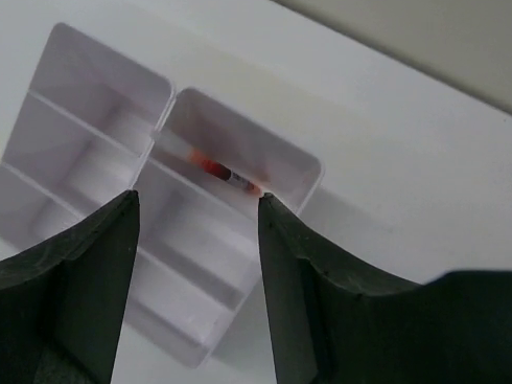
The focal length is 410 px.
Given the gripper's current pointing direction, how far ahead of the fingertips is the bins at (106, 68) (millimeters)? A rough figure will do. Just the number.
151

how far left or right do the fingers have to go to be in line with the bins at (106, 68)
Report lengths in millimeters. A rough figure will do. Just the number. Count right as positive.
-72

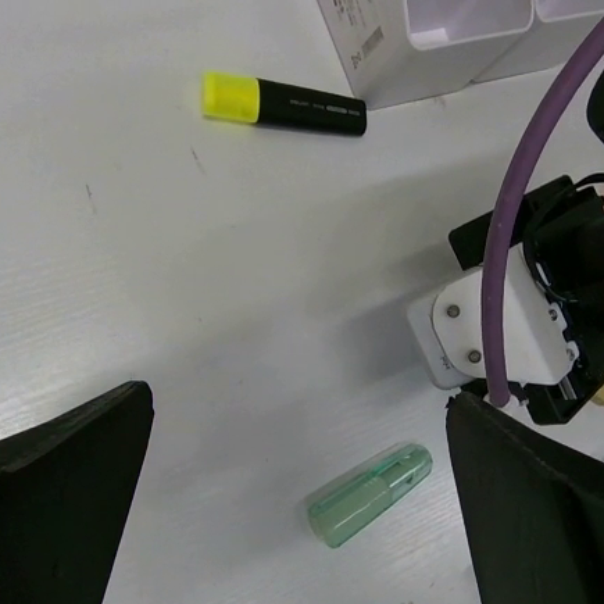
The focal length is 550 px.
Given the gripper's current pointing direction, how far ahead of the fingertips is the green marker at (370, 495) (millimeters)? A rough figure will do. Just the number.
50

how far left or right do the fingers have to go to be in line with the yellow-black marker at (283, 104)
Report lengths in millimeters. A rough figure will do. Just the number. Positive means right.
-17

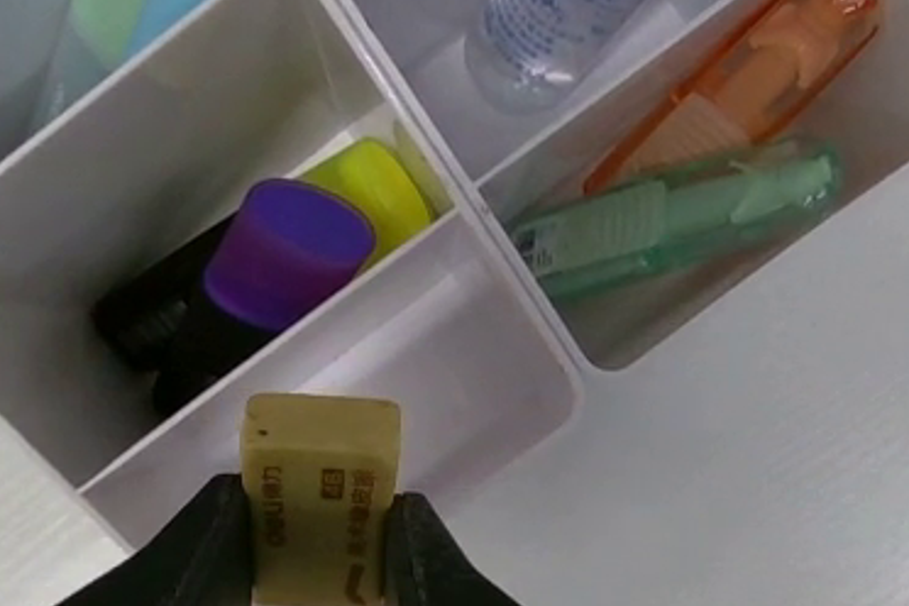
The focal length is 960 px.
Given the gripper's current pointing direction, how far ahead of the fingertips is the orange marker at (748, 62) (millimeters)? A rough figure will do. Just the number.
107

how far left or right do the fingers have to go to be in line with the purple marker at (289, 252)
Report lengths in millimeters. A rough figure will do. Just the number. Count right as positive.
-7

